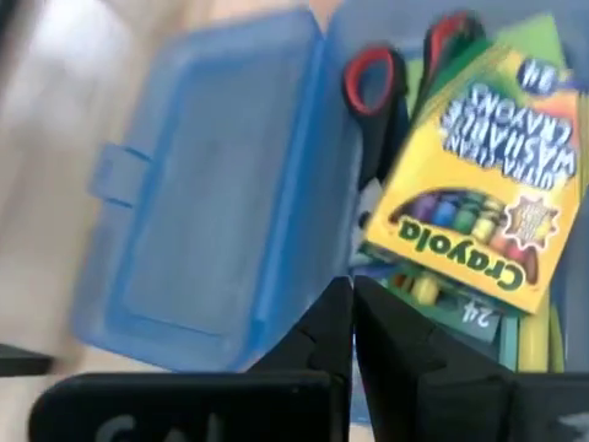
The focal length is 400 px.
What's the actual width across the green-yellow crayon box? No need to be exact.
The green-yellow crayon box has a width of 0.07 meters.
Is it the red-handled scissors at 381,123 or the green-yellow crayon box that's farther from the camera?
Checking the red-handled scissors at 381,123 against the green-yellow crayon box, the farther from the camera turns out to be the red-handled scissors.
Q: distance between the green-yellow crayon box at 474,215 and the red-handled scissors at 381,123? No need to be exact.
A string stretched from the green-yellow crayon box at 474,215 to the red-handled scissors at 381,123 would measure 0.09 meters.
